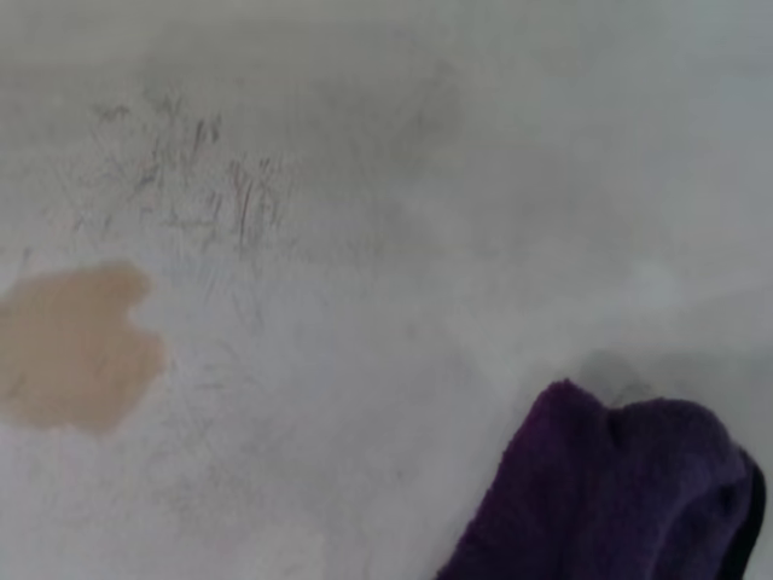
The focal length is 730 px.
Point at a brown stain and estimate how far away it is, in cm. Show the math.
Pixel: (74, 346)
Edge pixels: (83, 267), (83, 430)
Size in the image = 430 - 267 = 163 px
Physical size ~ 5.1 cm
Depth = focal length * physical size / size in the image = 730 * 5.1 / 163 = 22.8 cm
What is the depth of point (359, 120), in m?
0.256
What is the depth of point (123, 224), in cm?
23.9
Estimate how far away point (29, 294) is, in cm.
23.0
